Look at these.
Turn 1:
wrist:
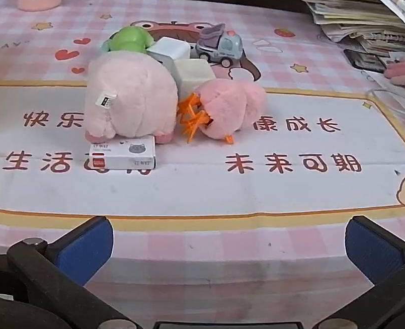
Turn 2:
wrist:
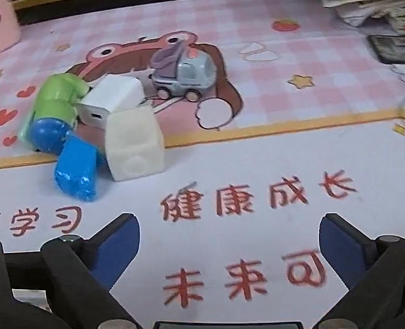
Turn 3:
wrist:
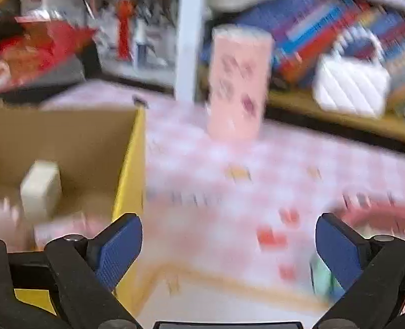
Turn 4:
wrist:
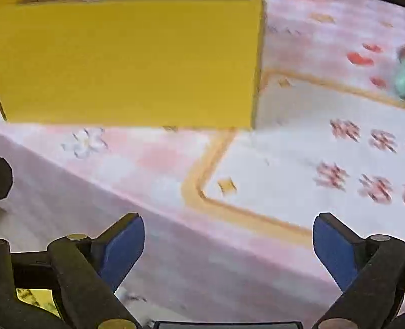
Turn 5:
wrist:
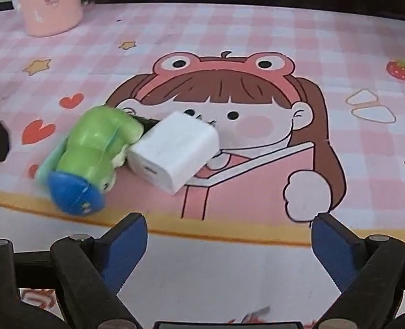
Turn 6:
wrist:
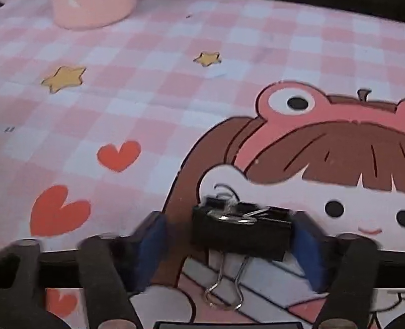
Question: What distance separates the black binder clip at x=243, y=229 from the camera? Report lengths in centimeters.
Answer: 14.5 cm

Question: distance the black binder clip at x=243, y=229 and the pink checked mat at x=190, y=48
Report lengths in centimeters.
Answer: 18.0 cm

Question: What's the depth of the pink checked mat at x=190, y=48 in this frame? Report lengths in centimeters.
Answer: 28.1 cm

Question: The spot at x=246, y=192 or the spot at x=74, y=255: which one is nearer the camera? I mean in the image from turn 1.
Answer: the spot at x=74, y=255

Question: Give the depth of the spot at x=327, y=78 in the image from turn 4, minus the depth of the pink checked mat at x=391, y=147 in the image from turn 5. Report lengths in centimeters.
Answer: 11.6 cm

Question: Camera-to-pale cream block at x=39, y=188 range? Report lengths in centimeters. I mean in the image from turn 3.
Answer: 36.8 cm

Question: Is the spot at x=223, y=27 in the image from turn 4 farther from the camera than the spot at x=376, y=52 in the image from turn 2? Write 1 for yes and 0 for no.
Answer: 0

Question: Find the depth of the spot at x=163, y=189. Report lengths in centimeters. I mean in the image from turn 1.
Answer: 29.7 cm

